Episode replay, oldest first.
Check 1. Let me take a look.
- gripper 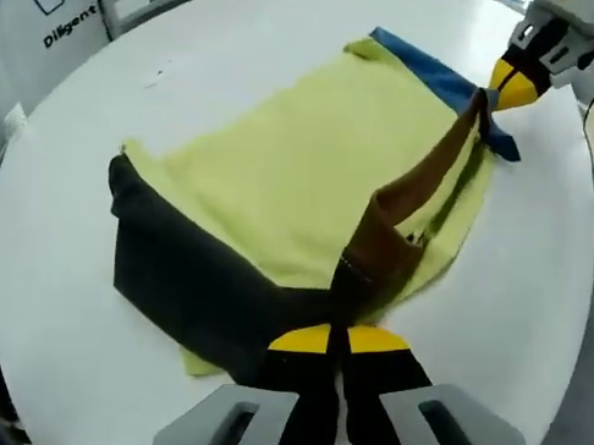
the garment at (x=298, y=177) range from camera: 7.1 inches.
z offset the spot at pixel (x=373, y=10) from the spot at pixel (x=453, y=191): 9.3 inches.
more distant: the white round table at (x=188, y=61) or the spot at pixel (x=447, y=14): The spot at pixel (x=447, y=14).
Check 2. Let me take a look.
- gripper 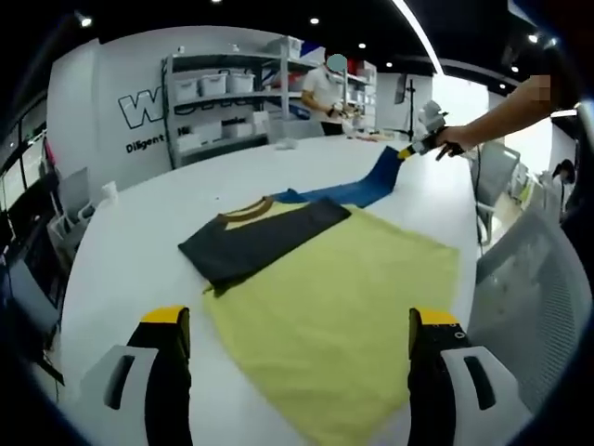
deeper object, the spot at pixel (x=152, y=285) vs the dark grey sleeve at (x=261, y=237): The dark grey sleeve at (x=261, y=237).
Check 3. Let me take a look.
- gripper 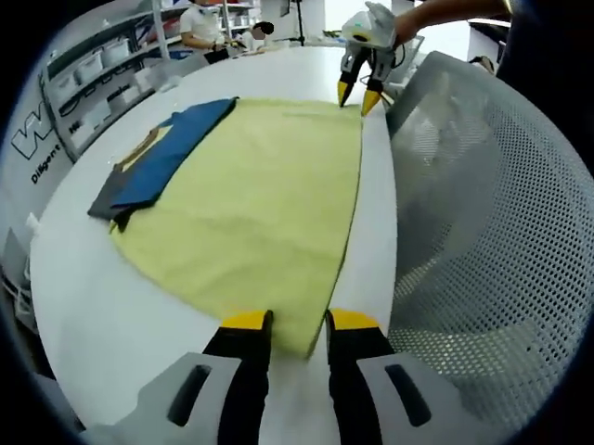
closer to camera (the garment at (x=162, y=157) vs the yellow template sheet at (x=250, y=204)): The yellow template sheet.
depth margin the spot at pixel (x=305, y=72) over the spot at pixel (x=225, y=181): 11.6 inches.
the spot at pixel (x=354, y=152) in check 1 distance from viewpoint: 7.4 inches.
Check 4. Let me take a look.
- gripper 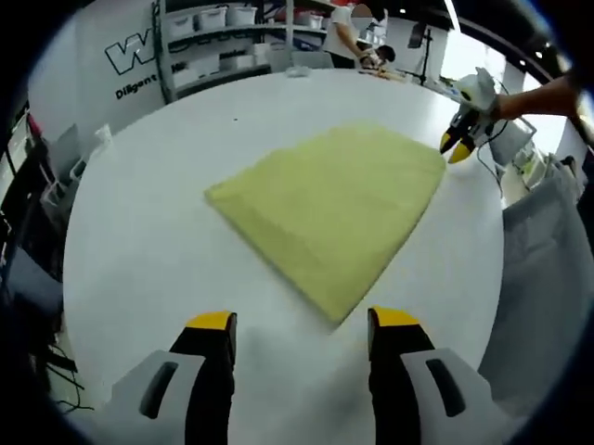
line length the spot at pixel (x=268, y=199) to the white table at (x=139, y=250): 6.9 inches.
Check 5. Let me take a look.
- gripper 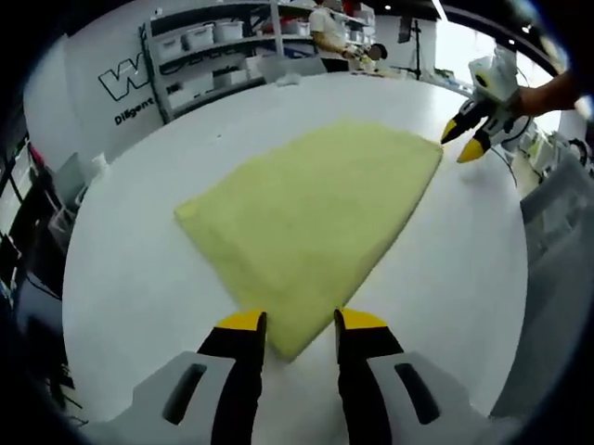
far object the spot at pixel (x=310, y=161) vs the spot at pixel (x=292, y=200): The spot at pixel (x=310, y=161).
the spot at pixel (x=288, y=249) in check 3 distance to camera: 5.9 inches.
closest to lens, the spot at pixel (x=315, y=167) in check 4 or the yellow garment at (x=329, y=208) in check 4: The yellow garment at (x=329, y=208) in check 4.
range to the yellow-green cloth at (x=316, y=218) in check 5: 7.4 inches.
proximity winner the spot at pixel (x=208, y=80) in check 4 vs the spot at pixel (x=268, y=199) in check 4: The spot at pixel (x=268, y=199) in check 4.
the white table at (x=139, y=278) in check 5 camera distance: 6.2 inches.
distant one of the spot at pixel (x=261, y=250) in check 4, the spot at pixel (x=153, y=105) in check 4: The spot at pixel (x=153, y=105) in check 4.
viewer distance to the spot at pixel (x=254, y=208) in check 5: 8.0 inches.
